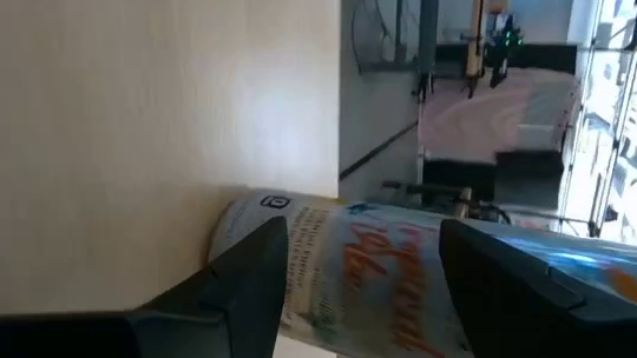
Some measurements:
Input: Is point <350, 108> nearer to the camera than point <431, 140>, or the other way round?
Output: Point <350, 108> is closer to the camera.
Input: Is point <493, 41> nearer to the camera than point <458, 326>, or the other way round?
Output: Point <458, 326> is closer to the camera.
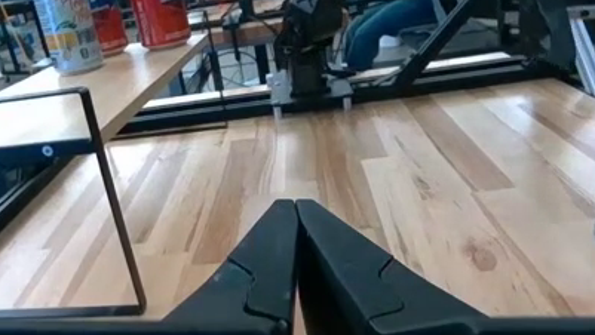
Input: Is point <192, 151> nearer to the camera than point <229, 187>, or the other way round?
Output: Point <229, 187> is closer to the camera.
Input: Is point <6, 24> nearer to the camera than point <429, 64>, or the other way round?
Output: Point <429, 64> is closer to the camera.
